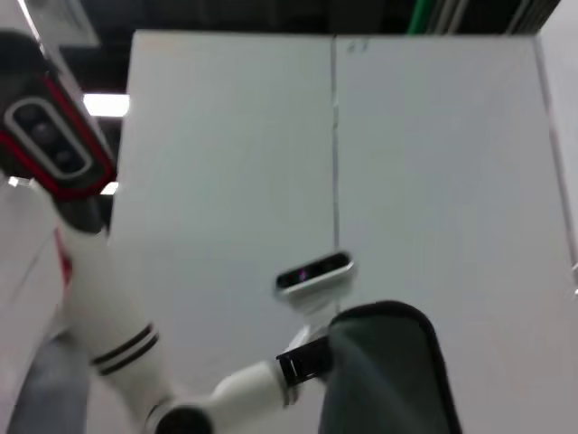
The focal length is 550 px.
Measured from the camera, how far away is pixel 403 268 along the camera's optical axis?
95.5 cm

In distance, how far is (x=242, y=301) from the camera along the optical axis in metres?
0.940

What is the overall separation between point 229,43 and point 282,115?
8.18 inches

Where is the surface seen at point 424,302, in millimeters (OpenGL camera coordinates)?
(219, -143, -931)

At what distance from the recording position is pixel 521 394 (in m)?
0.872

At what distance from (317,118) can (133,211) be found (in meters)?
0.392

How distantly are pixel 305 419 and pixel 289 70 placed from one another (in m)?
0.669

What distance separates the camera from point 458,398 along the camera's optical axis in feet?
2.867

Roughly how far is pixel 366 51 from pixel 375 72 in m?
0.055

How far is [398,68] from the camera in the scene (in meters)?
1.116

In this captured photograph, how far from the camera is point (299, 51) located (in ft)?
3.733

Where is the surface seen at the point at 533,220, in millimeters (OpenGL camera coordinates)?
(425, -3, -984)

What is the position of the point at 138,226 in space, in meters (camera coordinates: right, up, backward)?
(-0.283, -0.015, -0.993)

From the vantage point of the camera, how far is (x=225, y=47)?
114.5 centimetres

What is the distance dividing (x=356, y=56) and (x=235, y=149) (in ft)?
1.062

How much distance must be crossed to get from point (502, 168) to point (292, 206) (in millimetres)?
398

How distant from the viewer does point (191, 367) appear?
903 millimetres

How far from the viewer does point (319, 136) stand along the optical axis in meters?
1.059
